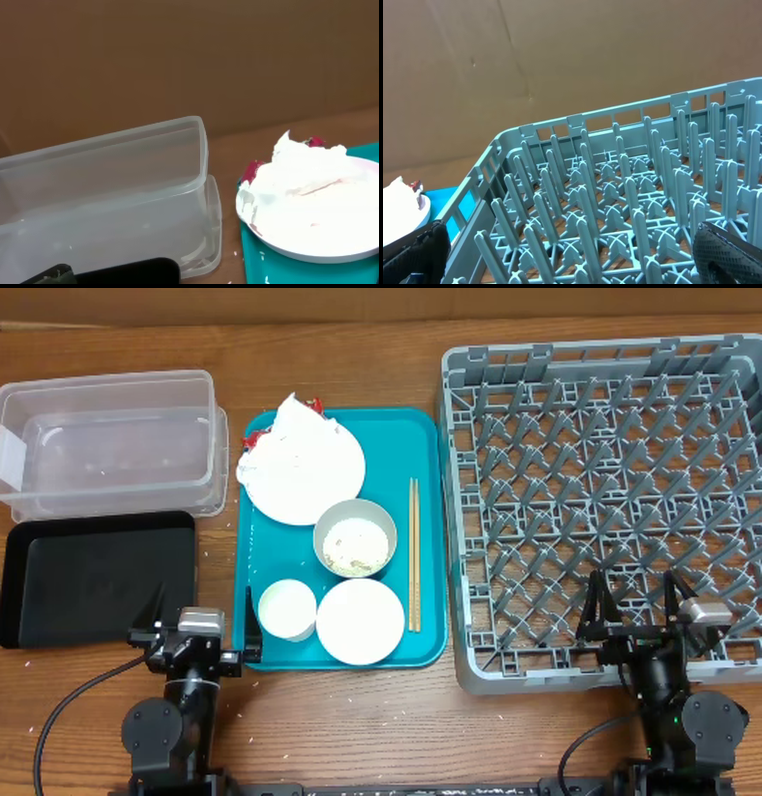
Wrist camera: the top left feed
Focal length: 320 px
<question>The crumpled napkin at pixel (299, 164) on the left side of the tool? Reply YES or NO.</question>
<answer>NO</answer>
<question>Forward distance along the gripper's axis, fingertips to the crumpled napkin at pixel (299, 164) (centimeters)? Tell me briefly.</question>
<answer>27.6 cm forward.</answer>
